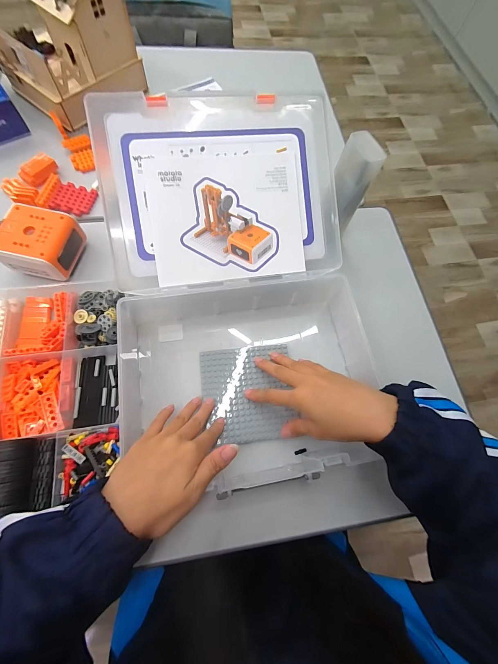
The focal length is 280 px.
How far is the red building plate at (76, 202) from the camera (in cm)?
47.4
